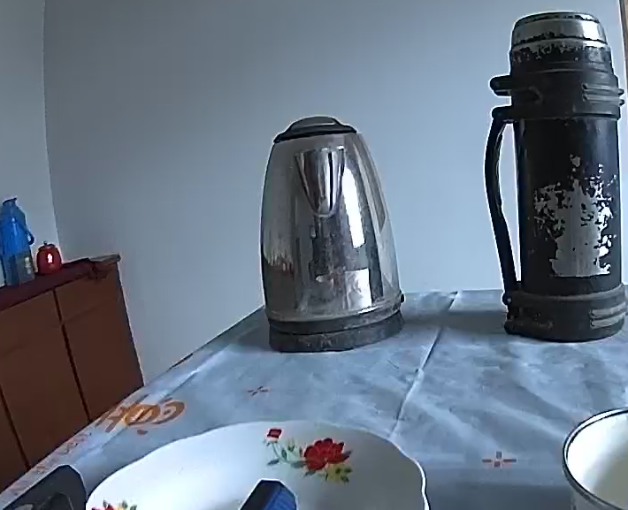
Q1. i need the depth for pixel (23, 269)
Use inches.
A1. About 88.0 in from the camera.

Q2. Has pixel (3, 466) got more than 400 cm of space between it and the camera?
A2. No

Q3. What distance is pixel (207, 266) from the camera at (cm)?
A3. About 225.4 cm.

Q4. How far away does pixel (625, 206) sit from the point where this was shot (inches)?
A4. It's roughly 62.8 in from the lens.

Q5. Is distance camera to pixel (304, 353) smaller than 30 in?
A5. Yes

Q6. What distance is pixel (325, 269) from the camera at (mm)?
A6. That's 581 mm.

